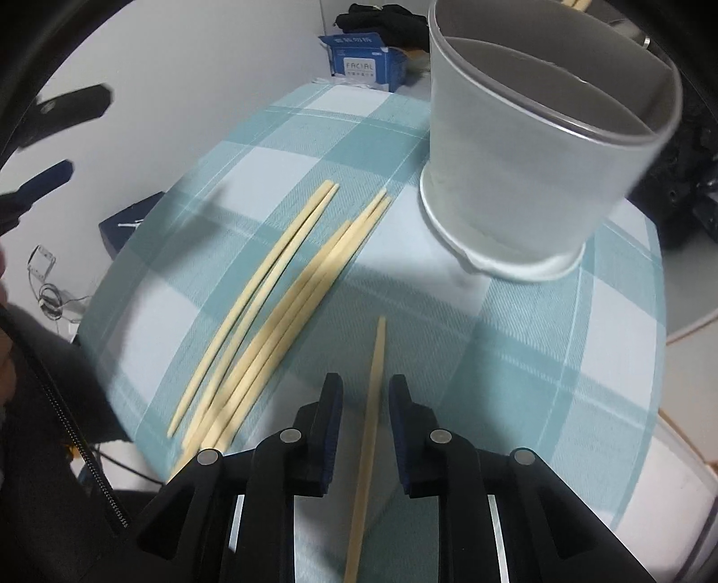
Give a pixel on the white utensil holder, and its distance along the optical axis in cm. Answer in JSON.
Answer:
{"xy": [530, 180], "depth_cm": 7.8}

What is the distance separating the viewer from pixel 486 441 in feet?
0.369

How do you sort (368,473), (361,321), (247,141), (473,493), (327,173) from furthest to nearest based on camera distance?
1. (247,141)
2. (327,173)
3. (361,321)
4. (368,473)
5. (473,493)

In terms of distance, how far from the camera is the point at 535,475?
0.056 m

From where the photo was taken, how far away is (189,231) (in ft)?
0.551

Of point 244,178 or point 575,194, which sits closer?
point 575,194

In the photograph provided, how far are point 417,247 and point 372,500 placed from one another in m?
0.134

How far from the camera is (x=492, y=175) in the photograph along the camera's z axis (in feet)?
0.292

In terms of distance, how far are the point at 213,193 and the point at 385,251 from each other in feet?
0.486

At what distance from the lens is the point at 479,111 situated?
0.069m

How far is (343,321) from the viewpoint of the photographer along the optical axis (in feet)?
0.454

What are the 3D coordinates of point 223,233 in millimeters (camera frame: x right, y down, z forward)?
(-97, -53, 164)

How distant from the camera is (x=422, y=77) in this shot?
3.512 ft

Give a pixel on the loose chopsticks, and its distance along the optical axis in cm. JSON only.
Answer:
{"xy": [287, 296], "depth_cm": 14.3}

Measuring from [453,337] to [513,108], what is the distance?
10.5 centimetres

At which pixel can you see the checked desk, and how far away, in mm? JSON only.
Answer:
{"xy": [561, 359], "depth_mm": 123}

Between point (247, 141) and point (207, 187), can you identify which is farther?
point (247, 141)

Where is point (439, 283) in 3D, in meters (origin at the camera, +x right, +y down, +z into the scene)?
(0.039, -0.015, 0.143)

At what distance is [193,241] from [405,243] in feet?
0.480

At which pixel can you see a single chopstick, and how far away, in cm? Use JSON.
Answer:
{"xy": [373, 404], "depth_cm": 12.3}

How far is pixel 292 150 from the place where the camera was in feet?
0.631
